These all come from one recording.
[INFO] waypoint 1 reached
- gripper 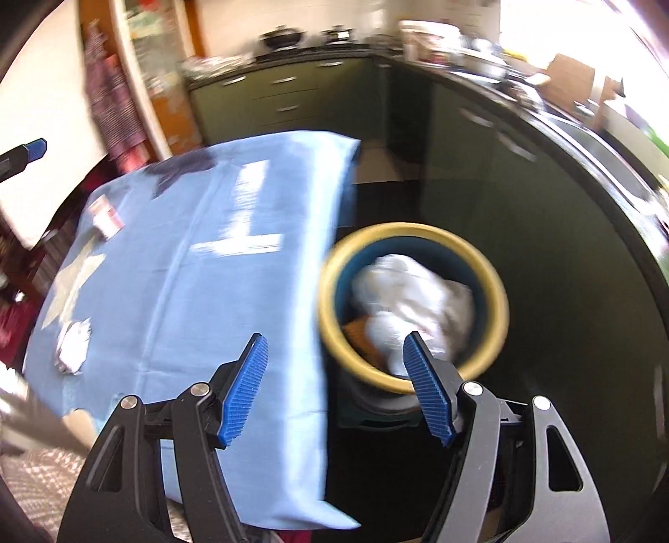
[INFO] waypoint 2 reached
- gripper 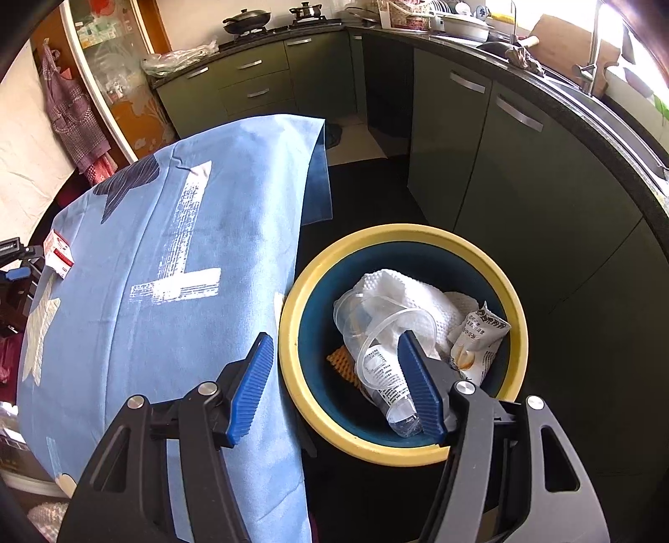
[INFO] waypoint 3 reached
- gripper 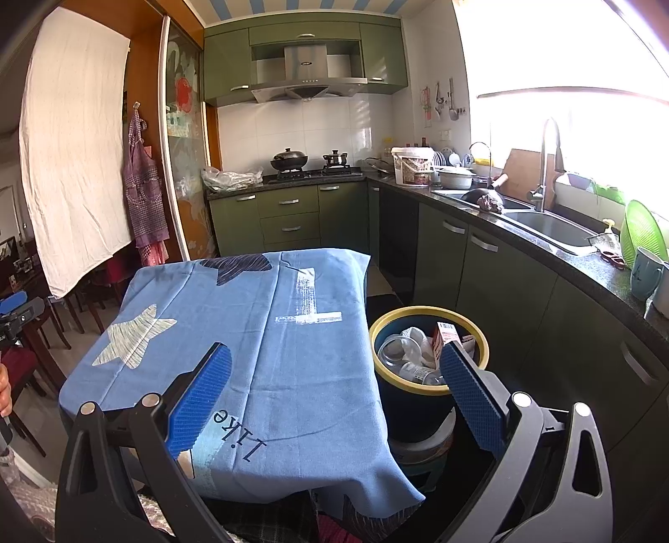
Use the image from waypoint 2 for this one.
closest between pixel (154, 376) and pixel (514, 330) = pixel (154, 376)
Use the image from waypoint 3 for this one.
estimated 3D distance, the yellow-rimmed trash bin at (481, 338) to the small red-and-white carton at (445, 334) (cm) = 7.5
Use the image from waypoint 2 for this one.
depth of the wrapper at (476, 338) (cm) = 20.9
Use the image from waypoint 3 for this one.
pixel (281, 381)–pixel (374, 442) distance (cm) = 15.1
